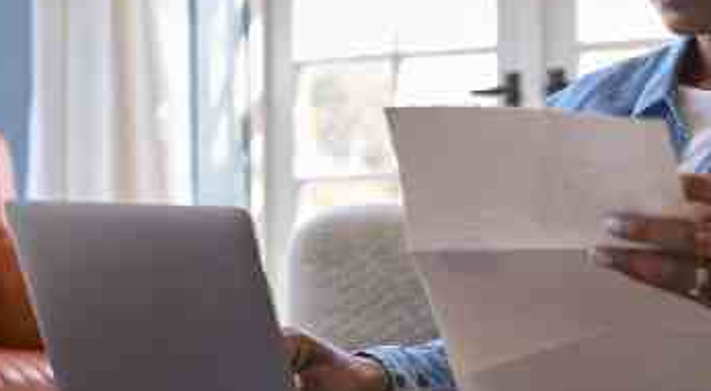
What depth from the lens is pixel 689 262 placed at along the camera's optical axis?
83cm

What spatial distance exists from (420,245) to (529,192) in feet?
0.24

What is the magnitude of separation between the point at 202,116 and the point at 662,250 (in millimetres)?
3040

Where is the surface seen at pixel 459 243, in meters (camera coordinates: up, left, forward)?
(-0.03, -0.06, 0.85)

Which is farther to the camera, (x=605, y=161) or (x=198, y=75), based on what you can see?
(x=198, y=75)

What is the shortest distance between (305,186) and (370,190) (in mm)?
187

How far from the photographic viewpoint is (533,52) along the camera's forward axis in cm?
343

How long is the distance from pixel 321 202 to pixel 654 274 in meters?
2.98

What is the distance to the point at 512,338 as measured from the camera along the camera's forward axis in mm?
939

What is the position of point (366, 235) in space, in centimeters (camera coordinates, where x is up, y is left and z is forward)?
(-5, -1, 173)

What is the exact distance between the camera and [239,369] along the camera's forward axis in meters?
1.06

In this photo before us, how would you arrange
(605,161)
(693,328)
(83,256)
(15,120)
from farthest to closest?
(15,120) → (83,256) → (693,328) → (605,161)

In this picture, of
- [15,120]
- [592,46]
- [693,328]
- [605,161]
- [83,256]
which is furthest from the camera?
[15,120]

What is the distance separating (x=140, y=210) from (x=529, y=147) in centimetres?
36

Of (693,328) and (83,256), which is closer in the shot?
(693,328)

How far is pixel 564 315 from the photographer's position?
0.94 m

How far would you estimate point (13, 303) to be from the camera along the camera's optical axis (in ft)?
10.1

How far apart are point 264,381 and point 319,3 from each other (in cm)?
280

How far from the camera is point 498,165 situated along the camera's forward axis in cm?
82

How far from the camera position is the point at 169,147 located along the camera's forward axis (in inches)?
145

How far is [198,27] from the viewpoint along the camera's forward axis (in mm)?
3810

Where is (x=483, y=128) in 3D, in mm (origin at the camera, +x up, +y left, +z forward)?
(37, -71, 807)

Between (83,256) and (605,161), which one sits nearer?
(605,161)
